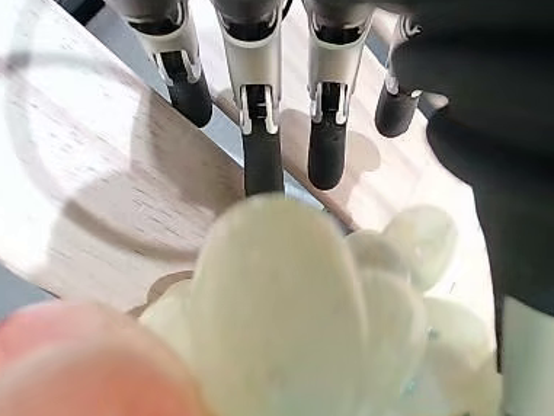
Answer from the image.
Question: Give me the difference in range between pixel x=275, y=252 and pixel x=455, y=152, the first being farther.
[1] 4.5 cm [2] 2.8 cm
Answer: 2

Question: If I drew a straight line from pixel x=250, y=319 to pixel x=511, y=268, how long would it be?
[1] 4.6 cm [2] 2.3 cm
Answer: 1

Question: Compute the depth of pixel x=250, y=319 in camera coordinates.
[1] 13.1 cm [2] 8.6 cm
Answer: 2

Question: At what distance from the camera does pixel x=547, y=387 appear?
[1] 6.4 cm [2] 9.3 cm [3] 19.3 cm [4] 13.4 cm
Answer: 1

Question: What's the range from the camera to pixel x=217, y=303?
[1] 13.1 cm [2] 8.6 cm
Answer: 2

